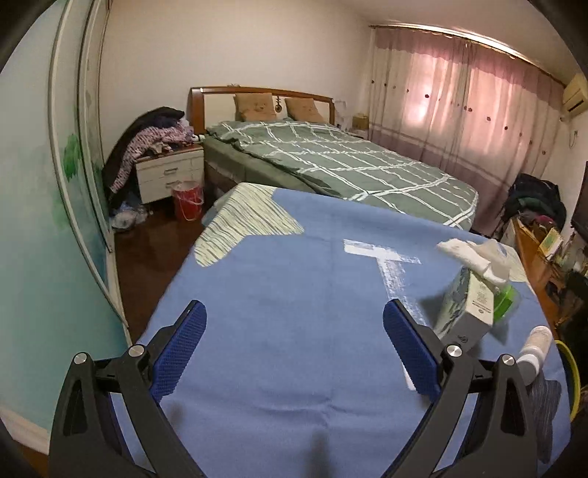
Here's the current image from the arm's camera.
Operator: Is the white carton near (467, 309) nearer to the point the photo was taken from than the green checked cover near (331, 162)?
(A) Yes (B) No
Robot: (A)
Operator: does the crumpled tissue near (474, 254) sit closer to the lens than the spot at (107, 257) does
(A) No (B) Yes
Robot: (B)
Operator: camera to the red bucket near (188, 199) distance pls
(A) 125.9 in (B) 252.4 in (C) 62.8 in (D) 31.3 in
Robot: (C)
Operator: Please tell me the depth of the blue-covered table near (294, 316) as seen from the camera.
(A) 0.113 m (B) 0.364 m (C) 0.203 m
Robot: (C)
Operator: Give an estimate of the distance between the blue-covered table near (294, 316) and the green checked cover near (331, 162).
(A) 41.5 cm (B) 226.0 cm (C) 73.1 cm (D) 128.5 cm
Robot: (D)
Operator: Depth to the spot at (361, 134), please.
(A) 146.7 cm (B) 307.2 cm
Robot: (B)
